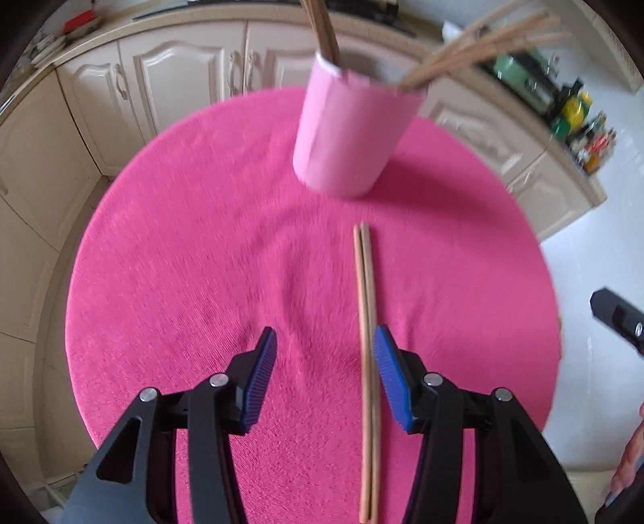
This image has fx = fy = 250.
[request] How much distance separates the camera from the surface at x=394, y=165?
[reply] 24.5 cm
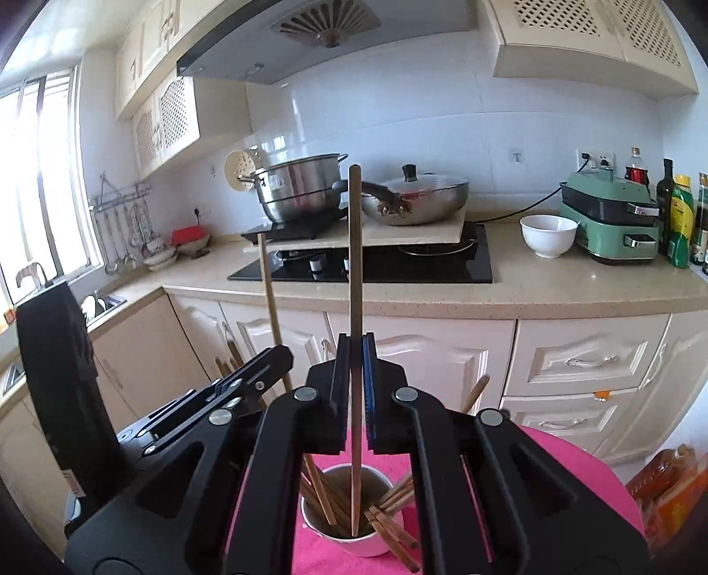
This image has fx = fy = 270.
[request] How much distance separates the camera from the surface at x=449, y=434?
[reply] 6.1 cm
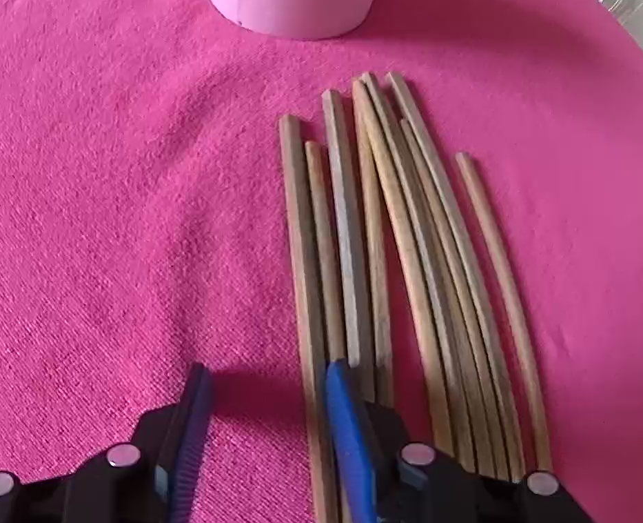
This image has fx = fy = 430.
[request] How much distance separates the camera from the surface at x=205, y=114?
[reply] 15.0 cm
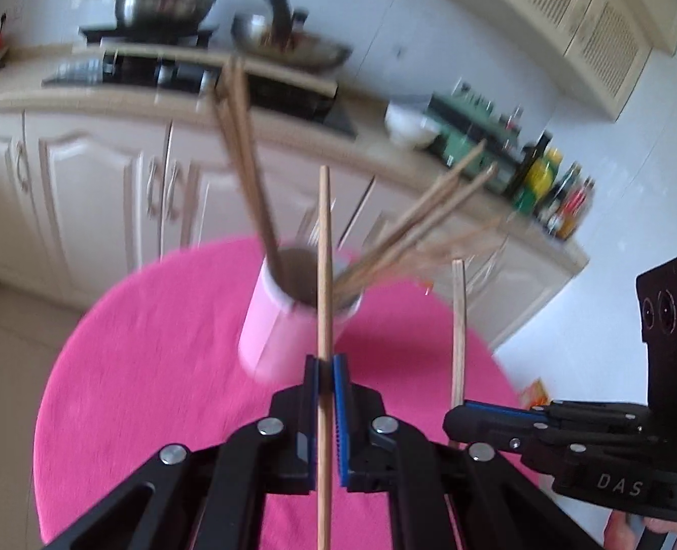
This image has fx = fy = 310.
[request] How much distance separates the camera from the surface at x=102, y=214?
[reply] 57.4 cm
